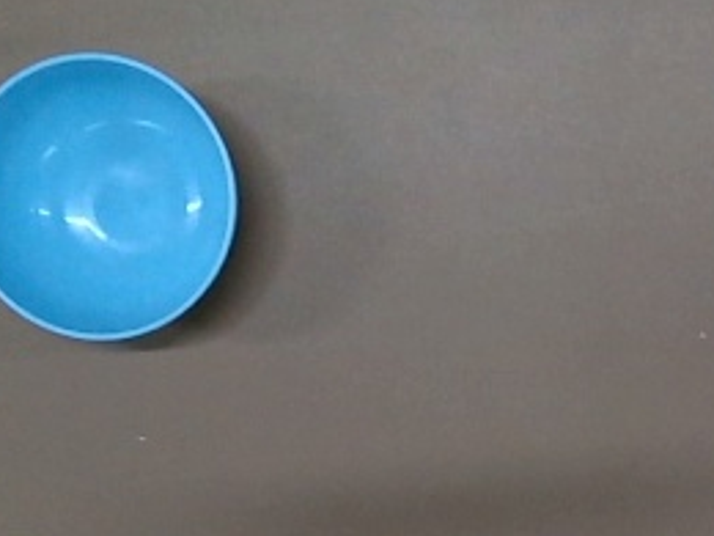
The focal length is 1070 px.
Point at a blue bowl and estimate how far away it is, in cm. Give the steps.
Location: (91, 171)
Endpoints: (96, 53), (96, 339)
Size in pixels = 339 − 53 = 286 px
Real size ≈ 13.5 cm
Depth = focal length × real size ÷ size in pixels = 1070 × 13.5 ÷ 286 = 50.5 cm
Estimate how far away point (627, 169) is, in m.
0.544
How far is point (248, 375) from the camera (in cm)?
56.0
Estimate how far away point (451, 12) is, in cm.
53.6
